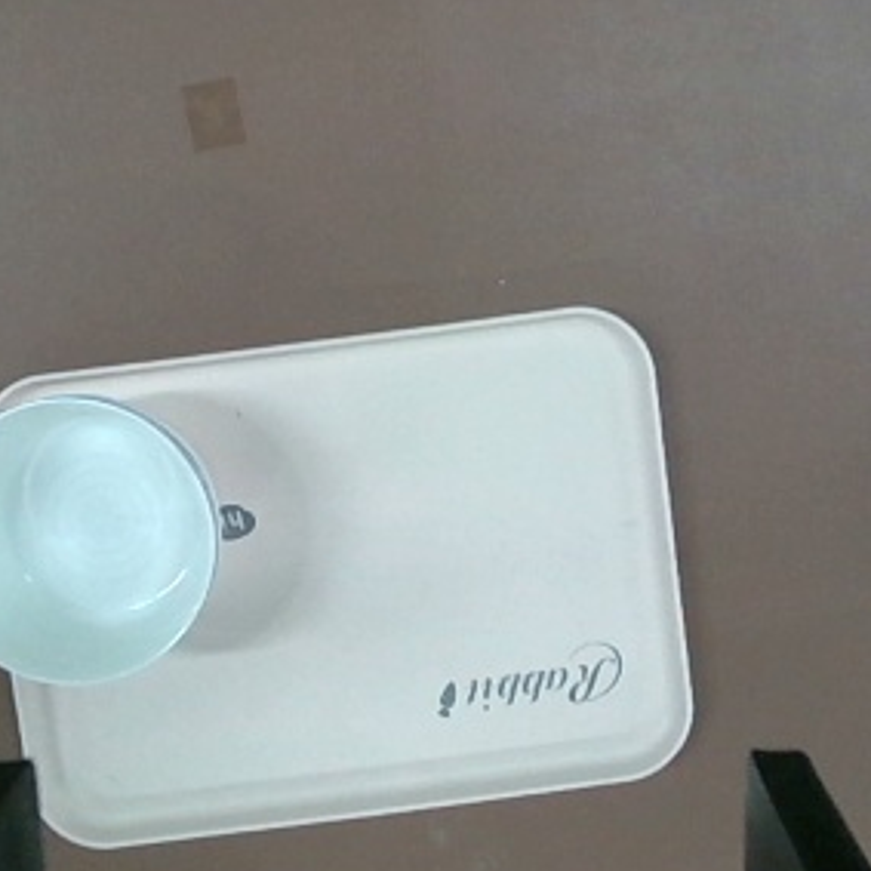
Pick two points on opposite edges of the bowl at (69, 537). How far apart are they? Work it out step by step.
Real size ≈ 12.0 cm
Opposite edges: (37, 402), (106, 679)
Size in pixels = √((106 - 37)² + (679 - 402)²) = 285 px
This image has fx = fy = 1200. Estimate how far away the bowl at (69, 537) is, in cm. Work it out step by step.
Distance from the camera = focal length · real size / size in pixels = 1200 · 12.0 / 285 = 50.5 cm
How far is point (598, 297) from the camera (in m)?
0.54
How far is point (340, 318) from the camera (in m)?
0.54
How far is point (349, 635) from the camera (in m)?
0.55
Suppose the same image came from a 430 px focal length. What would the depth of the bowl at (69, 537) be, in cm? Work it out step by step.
Distance from the camera = focal length · real size / size in pixels = 430 · 12.0 / 285 = 18.1 cm
